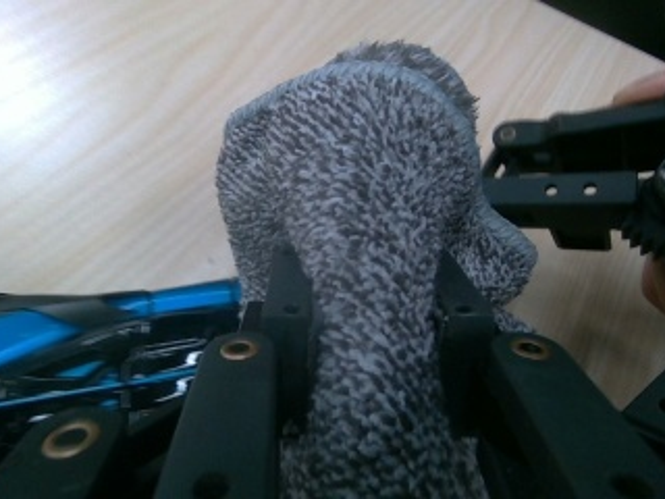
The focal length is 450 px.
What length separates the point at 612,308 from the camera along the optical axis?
0.630 ft

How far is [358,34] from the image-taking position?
263 mm

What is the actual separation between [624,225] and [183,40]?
21.8cm

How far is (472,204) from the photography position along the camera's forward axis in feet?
0.324

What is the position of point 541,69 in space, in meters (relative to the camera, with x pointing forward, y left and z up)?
(0.277, -0.126, 0.109)

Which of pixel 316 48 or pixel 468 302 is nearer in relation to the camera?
pixel 468 302

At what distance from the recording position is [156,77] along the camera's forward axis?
21.6cm

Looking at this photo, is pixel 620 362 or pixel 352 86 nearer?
pixel 352 86

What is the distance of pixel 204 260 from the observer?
17.0 centimetres

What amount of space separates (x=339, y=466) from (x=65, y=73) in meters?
0.222

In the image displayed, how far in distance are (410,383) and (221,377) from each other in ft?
0.095

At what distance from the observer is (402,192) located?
8.4 cm

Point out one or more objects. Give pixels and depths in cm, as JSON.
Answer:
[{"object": "grey knit sock", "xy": [364, 208], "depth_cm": 8.2}]

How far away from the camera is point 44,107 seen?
0.640ft

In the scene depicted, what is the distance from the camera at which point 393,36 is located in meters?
0.268

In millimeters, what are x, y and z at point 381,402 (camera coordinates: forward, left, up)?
(69, -7, -23)

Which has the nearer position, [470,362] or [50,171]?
[470,362]

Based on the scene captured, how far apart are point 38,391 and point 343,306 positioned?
0.088m
